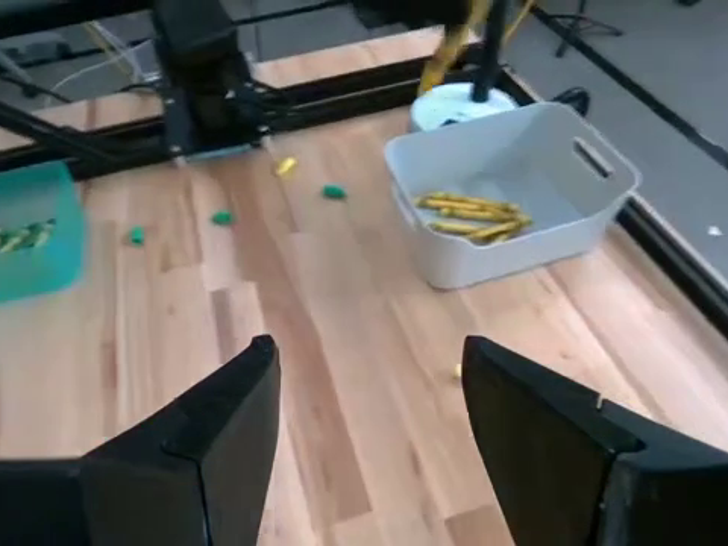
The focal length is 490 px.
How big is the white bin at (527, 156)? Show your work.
True size ≈ 20.3 cm
Opposite edges: (404, 219), (623, 159)
Size in pixels = √((623 − 404)² + (219 − 159)²) = 227 px
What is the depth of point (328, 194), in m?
0.539
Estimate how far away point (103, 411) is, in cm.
40.1
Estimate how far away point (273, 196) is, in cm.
54.7
